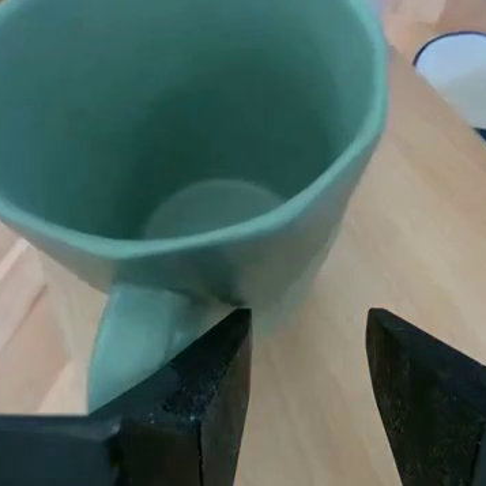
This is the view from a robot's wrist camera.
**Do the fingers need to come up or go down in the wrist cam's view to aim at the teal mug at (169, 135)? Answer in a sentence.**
In this camera frame, the fingers aim at the teal mug at (169, 135) once they move up.

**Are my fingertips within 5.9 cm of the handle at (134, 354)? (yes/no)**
yes

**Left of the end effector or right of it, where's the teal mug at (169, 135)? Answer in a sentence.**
To center on the teal mug at (169, 135), the arm must translate left.

